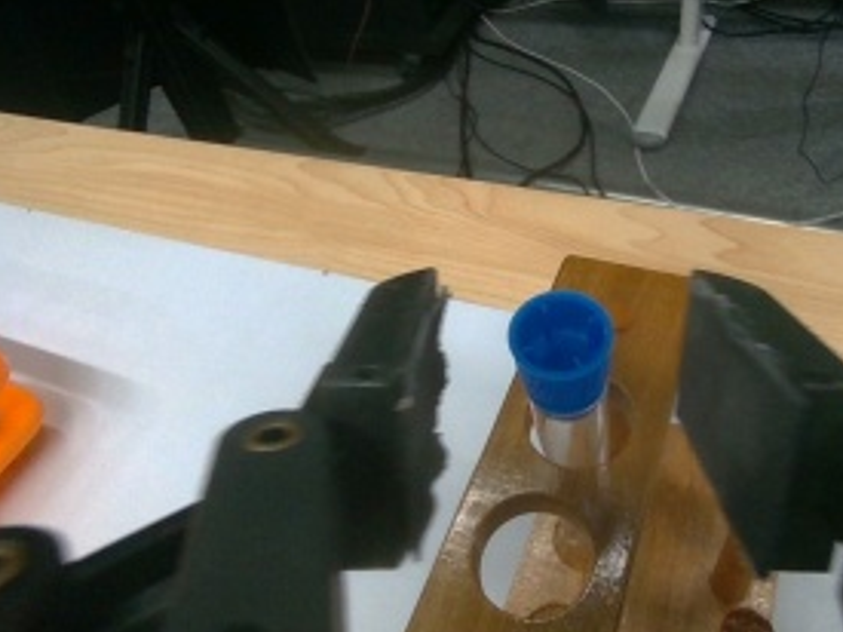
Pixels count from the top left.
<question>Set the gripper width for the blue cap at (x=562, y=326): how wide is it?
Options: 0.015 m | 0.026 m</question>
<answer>0.015 m</answer>
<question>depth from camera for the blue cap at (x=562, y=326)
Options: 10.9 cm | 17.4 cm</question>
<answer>10.9 cm</answer>
